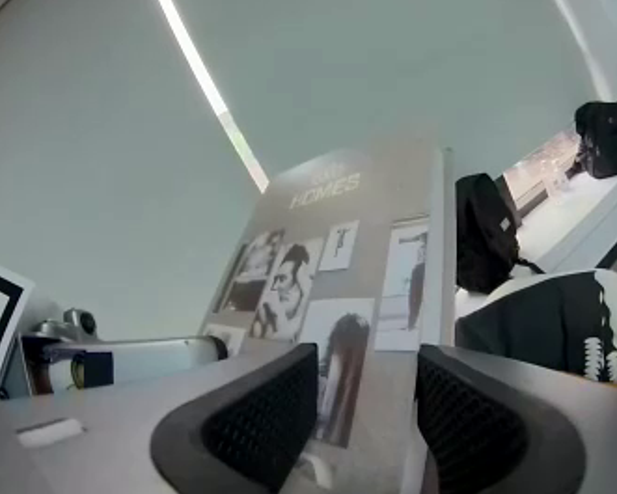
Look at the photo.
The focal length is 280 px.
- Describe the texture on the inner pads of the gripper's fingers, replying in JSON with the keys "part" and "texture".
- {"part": "gripper finger pads", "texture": "a grid of small raised bumps"}
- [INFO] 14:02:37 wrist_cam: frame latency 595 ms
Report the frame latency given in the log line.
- 595 ms
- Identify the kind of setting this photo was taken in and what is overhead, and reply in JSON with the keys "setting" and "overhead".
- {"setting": "indoors", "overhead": "pale ceiling with a bright strip of light"}
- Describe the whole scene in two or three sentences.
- A gripper with two dark, textured finger pads is positioned around a tall greyish book with several photographs on its cover. Black bags or similar dark items sit to the right, and a metallic object is at the left. A pale ceiling with a bright strip of light stretches overhead.
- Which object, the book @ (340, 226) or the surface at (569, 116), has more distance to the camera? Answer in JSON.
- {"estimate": "surface at (569, 116)"}
